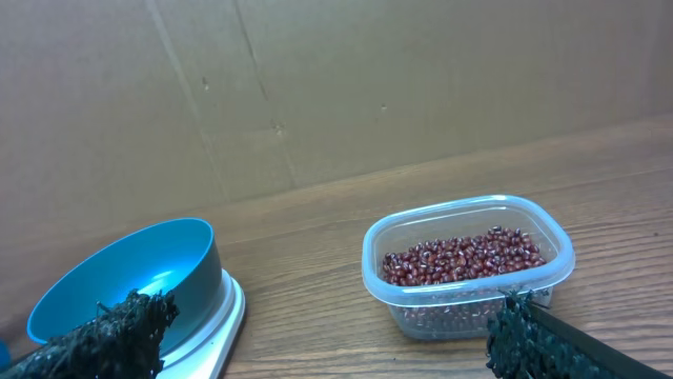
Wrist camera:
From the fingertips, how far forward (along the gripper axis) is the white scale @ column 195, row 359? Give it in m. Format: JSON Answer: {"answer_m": 0.143}
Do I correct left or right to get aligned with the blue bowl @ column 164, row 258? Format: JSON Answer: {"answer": "left"}
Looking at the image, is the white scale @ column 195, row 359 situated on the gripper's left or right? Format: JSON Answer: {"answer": "left"}
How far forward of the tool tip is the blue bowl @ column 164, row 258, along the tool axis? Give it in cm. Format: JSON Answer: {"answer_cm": 25.8}
